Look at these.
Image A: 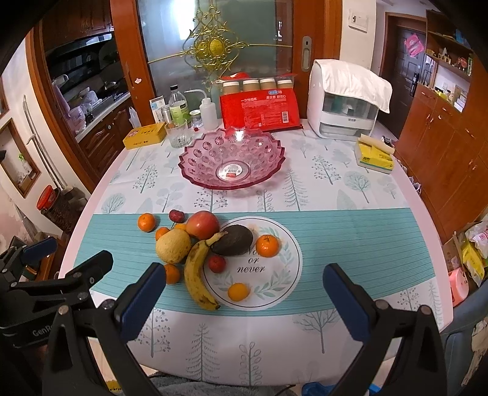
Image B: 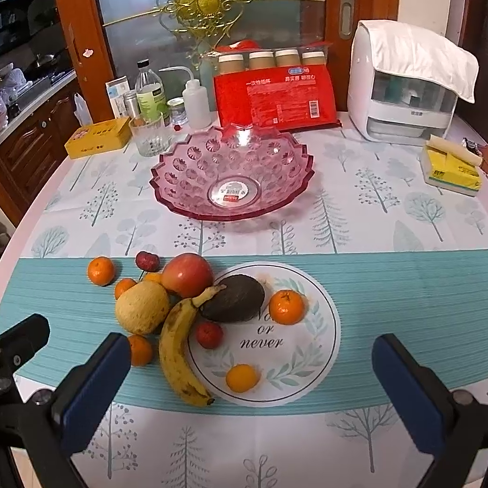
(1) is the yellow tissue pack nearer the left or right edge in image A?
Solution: Left.
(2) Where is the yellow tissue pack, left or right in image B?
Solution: Left.
